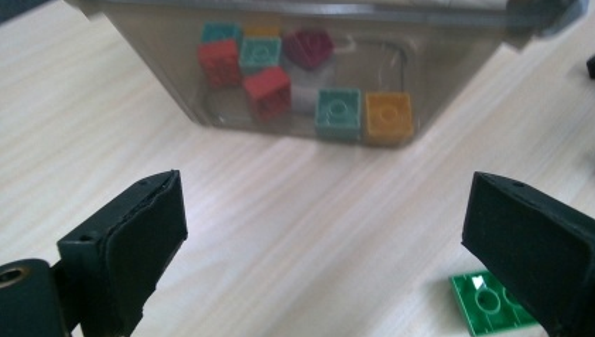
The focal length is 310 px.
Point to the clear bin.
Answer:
(451, 57)

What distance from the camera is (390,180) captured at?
22.8cm

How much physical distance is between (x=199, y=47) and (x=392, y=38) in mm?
99

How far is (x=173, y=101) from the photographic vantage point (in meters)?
0.271

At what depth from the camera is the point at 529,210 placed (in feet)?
0.235

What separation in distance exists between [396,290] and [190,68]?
18.7 cm

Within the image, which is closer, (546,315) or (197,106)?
(546,315)

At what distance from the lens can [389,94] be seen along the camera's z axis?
0.589 feet

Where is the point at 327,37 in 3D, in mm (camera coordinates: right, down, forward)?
(14, -61, 144)

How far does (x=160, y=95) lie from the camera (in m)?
0.276

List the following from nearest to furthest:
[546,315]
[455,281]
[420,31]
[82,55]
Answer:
[546,315]
[420,31]
[455,281]
[82,55]

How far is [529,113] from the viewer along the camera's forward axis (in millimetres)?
250

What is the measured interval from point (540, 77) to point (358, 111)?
190 mm

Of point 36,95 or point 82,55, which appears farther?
point 82,55

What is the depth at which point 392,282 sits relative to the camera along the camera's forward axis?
0.196m

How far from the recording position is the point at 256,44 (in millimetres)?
156

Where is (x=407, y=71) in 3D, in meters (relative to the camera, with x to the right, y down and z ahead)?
(0.058, -0.051, 0.160)

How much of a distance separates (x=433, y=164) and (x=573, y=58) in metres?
0.178

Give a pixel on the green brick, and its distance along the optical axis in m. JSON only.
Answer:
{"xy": [493, 305], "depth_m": 0.171}
